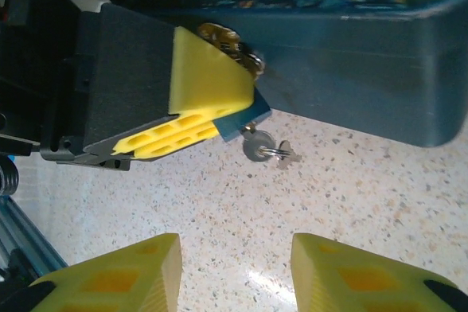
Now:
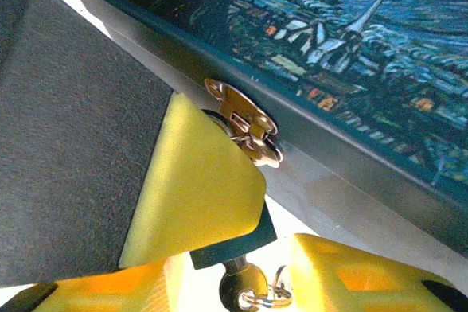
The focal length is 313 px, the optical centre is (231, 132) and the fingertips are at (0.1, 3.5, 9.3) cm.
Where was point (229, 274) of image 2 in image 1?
[247, 139]
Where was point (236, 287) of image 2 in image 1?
[253, 146]
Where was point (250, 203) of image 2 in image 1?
[242, 84]
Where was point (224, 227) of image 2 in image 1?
[227, 96]
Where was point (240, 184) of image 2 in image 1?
[231, 73]
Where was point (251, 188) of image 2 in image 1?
[239, 76]
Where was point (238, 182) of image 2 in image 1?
[229, 72]
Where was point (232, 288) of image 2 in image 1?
[251, 147]
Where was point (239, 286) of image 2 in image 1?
[255, 145]
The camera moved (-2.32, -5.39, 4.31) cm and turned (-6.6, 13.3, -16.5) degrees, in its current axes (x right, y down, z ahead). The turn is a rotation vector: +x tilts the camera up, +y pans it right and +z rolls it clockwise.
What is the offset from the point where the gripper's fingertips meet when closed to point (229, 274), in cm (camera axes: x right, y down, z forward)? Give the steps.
Match in image 1: (247, 139)
Lens distortion: small
Without the rotation = (247, 139) rotated by (6.6, -13.3, 16.5) degrees = (177, 97)
Disparity in y = 97 - 274 = -177 px
Pixels from centre = 97 - 132 = -35 px
Depth = (focal length * move down - pixels from centre * move ahead) / disparity = (313 * (-5.39) - (-35) * 4.31) / (-177) = (-1687.07 - (-150.85)) / (-177) = -1536.22 / (-177) = 8.7 cm
Right of the camera = (x - centre x) * depth / focal length = (229 - 231) * 8.7 / 313 = -0.1 cm
Down from the camera = (y - centre y) * depth / focal length = (274 - 132) * 8.7 / 313 = 3.9 cm
From the fingertips = (right, down, depth) - fingertips = (-0.1, 3.9, 8.7) - (0.1, 3.5, 9.3) = (-0.2, 0.4, -0.6) cm
Would closing now pinch that exact spot? yes
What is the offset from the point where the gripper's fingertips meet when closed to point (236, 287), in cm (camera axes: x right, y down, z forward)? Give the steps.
Match in image 1: (253, 146)
Lens distortion: small
Without the rotation = (253, 146) rotated by (6.6, -13.3, 16.5) degrees = (181, 105)
Disparity in y = 105 - 287 = -182 px
Pixels from centre = 105 - 132 = -27 px
Depth = (focal length * move down - pixels from centre * move ahead) / disparity = (313 * (-5.39) - (-27) * 4.31) / (-182) = (-1687.07 - (-116.37)) / (-182) = -1570.7 / (-182) = 8.6 cm
Right of the camera = (x - centre x) * depth / focal length = (236 - 231) * 8.6 / 313 = 0.1 cm
Down from the camera = (y - centre y) * depth / focal length = (287 - 132) * 8.6 / 313 = 4.3 cm
From the fingertips = (right, down, depth) - fingertips = (0.1, 4.3, 8.6) - (0.1, 3.5, 9.3) = (0.0, 0.8, -0.7) cm
Would closing now pinch that exact spot? yes
